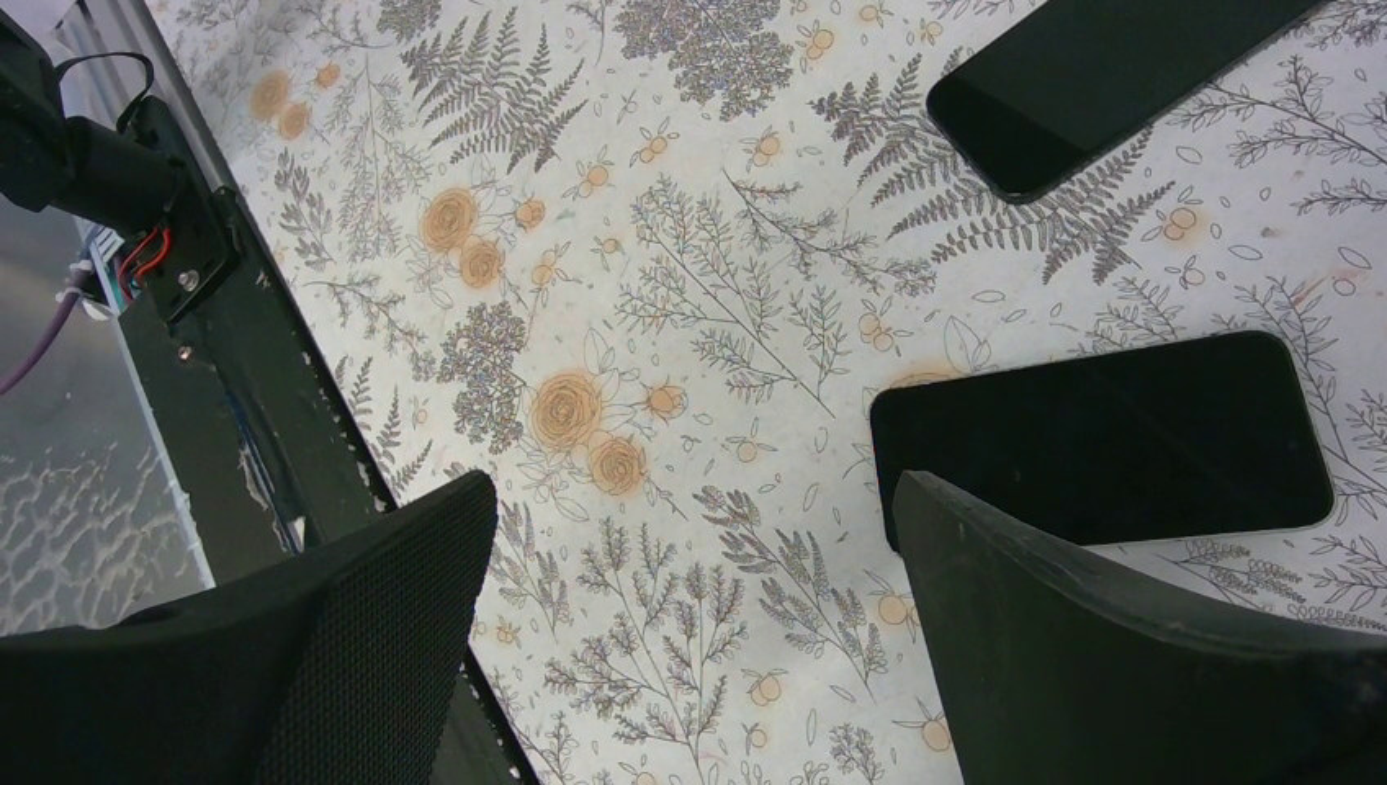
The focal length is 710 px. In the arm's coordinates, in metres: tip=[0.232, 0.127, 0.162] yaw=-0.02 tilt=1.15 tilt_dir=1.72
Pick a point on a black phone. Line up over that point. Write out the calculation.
Black phone: at (1099, 61)
Where the gripper would land: (838, 532)
Offset right in the image ≈ 0.119 m
Offset up in the image ≈ 0.187 m
Image right, in the arm's axes = (cos(yaw), sin(yaw)) = (cos(-0.02), sin(-0.02)) = (1.000, -0.020)
Image up, in the arm's axes = (-sin(yaw), cos(yaw)) = (0.020, 1.000)
Move = offset right * image right + offset up * image up = 0.119 * (1.000, -0.020) + 0.187 * (0.020, 1.000) = (0.123, 0.185) m
Target = tip + move = (0.232, 0.127) + (0.123, 0.185) = (0.355, 0.312) m
Distance to move = sqrt(0.123^2 + 0.185^2) = 0.222 m
Already lined up (within 0.02 m)? 0.222 >= 0.02, so no
